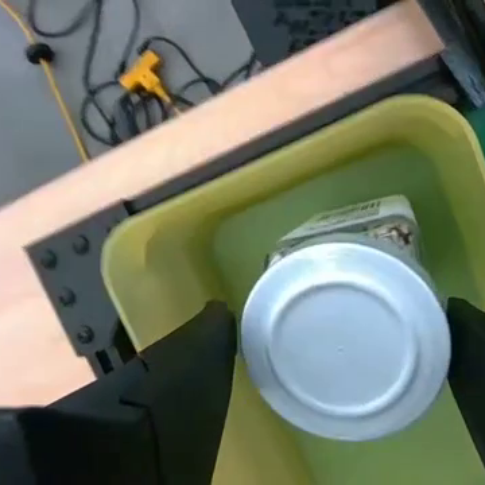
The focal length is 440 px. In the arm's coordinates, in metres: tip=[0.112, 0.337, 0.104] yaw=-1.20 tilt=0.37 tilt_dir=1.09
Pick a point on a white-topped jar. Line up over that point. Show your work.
White-topped jar: at (348, 341)
Where the gripper would land: (336, 323)
Error right in the picture ≈ 0.006 m
Error up in the picture ≈ 0.002 m
Picture right, in the arm's axes = (cos(yaw), sin(yaw)) = (cos(-1.20), sin(-1.20)) = (0.362, -0.932)
Picture up, in the arm's axes = (-sin(yaw), cos(yaw)) = (0.932, 0.362)
Move = error right × picture right + error up × picture up = 0.006 × (0.362, -0.932) + 0.002 × (0.932, 0.362) = (0.004, -0.005) m
New position = tip + move = (0.112, 0.337) + (0.004, -0.005) = (0.116, 0.332) m
Distance to move = √(0.004² + (-0.005)²) = 0.006 m
Lined up already (within 0.02 m)? 0.006 < 0.02, so yes
